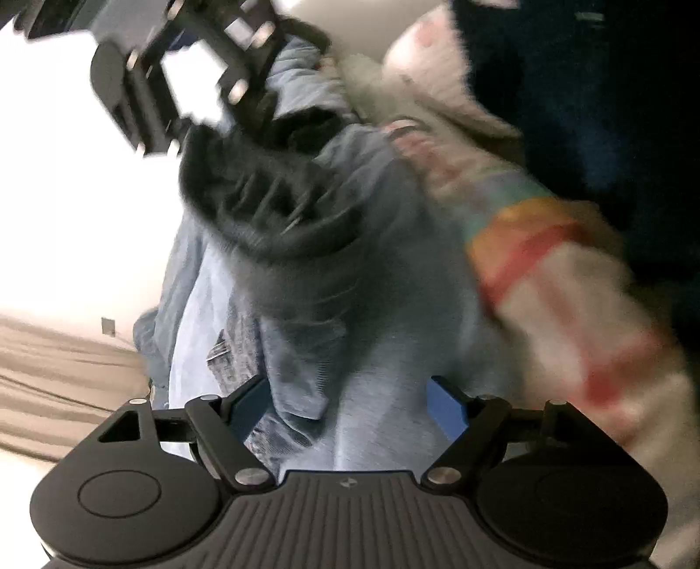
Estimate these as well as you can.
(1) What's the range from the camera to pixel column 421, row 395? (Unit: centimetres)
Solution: 14 cm, roughly.
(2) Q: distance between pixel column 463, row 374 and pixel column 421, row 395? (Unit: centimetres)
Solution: About 2 cm.
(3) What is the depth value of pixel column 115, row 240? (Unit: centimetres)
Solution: 117 cm from the camera.
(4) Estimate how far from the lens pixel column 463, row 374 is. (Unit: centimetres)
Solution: 14 cm.
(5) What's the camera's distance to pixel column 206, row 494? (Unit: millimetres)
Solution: The depth is 50 mm.
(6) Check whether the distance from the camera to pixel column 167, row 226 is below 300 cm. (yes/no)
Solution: yes
